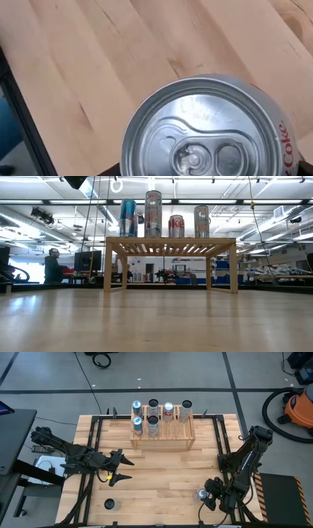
> How would the gripper need to translate, in its own coordinates, for its tips to touch the silver Diet Coke can @ (208, 162)? Measure in inches.
The fingertips need to go 0.2 inches to the left, 0.6 inches up and 0.8 inches back.
